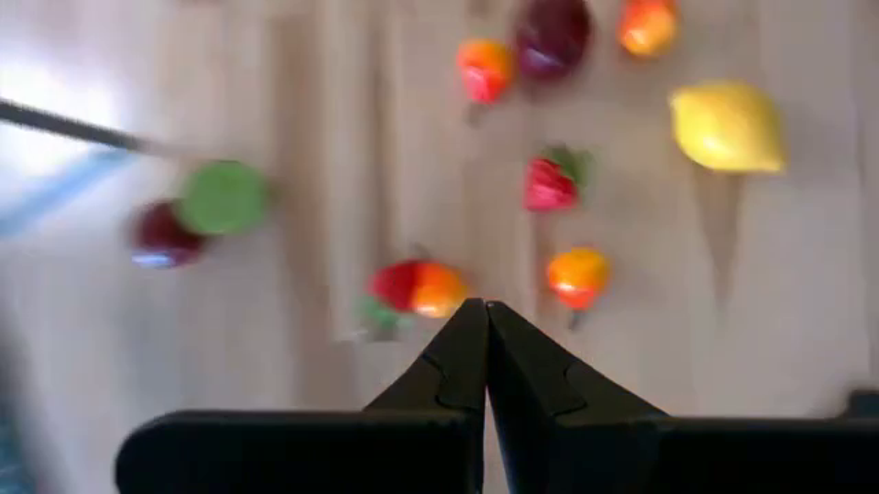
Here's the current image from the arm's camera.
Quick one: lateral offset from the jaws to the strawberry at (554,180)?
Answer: Something like 50 mm to the right.
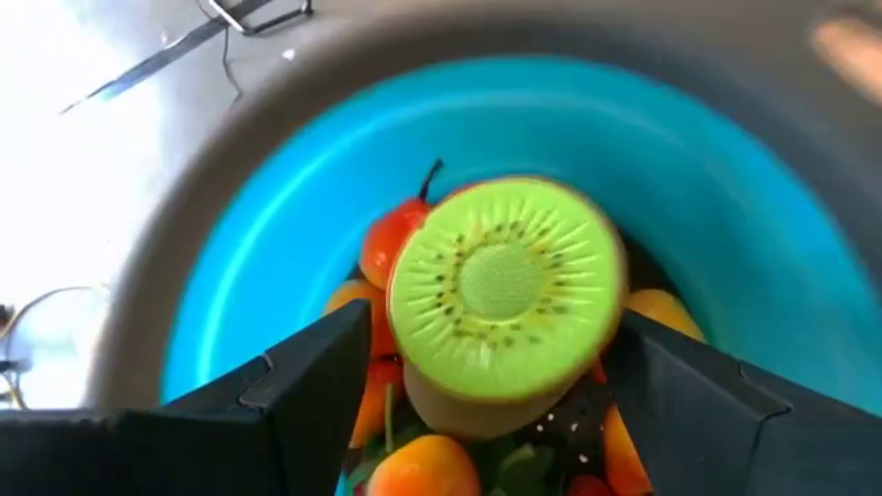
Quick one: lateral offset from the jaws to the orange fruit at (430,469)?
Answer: Something like 14 mm to the left.
